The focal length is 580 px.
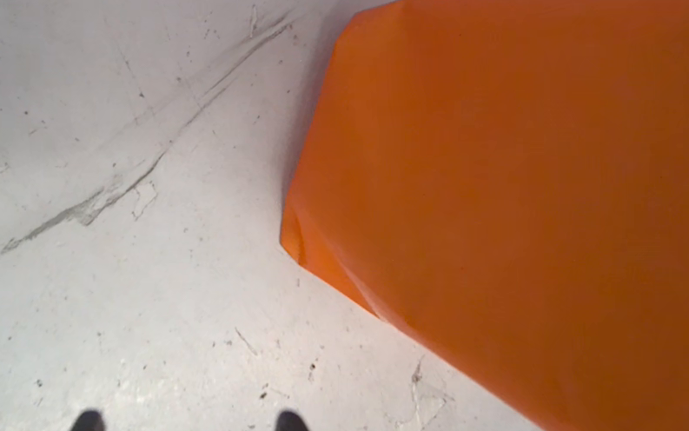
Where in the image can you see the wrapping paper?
(685, 230)

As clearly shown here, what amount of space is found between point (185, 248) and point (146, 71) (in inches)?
2.20

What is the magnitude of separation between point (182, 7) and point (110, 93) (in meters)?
0.035

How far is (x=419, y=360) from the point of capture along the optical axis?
25.8 centimetres

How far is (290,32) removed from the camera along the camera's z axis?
0.199 m

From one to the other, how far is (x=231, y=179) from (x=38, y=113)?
6.7 centimetres

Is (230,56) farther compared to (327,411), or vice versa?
(327,411)

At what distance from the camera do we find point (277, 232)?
209 mm

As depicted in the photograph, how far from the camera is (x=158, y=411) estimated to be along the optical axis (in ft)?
0.635

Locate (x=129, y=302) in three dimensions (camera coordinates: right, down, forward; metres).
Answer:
(-0.068, 0.026, 0.181)

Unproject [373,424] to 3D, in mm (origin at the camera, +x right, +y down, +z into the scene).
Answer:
(7, 73, 249)

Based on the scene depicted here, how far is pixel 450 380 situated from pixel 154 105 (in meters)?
0.166

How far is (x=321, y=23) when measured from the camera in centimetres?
20.6

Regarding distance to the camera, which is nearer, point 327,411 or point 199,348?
point 199,348

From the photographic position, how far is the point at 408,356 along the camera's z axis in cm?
25.5

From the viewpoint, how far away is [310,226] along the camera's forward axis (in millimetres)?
195

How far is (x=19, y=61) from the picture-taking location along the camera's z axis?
0.148 metres

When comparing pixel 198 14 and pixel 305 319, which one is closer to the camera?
pixel 198 14
